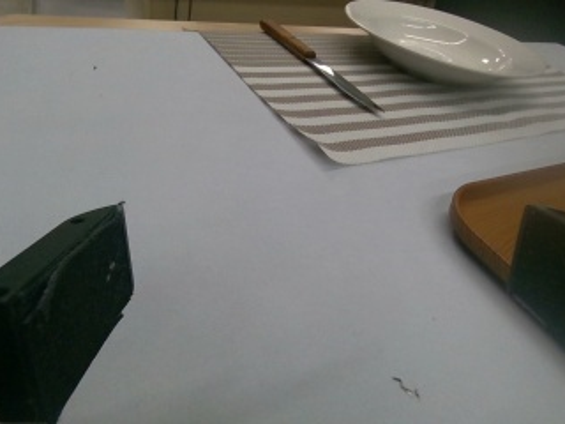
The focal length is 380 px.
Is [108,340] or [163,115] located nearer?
[108,340]

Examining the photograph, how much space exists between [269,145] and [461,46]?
34.2cm

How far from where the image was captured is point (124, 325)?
0.447 feet

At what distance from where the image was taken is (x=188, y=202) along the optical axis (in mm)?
189

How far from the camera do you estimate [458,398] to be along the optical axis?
136 mm

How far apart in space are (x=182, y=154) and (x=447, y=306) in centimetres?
15.7

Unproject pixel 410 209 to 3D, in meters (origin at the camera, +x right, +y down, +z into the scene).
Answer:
(0.072, -0.001, 0.217)

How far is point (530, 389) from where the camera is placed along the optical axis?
5.66 inches

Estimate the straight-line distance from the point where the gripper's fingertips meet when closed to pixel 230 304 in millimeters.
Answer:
59

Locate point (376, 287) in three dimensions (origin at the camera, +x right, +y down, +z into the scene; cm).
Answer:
(4.2, 3.3, 16.9)

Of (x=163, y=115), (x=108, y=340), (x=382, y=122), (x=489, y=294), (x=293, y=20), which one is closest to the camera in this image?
(x=108, y=340)

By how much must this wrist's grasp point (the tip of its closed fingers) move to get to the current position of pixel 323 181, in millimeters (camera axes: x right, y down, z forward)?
(15, -20, 111)

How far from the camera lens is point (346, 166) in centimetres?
23.8

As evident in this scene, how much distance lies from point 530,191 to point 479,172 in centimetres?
3.3

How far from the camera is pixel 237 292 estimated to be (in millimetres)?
155

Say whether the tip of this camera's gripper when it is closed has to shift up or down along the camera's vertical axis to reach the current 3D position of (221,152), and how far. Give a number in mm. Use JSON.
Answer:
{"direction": "up", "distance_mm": 37}

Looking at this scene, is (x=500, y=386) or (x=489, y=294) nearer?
(x=500, y=386)

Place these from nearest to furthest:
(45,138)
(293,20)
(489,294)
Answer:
(489,294) → (45,138) → (293,20)

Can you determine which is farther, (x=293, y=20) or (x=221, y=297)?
(x=293, y=20)

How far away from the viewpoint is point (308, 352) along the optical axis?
0.140 metres

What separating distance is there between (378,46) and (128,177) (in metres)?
0.290

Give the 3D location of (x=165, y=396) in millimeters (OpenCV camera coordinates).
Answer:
(-37, 59, 121)

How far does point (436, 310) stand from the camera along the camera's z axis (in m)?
0.166

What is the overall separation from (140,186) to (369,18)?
35.4 centimetres

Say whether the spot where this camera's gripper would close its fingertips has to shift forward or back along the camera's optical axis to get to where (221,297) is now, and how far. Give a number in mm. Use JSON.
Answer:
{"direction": "forward", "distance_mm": 40}

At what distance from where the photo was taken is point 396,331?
0.154m

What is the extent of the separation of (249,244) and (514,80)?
1.401 ft
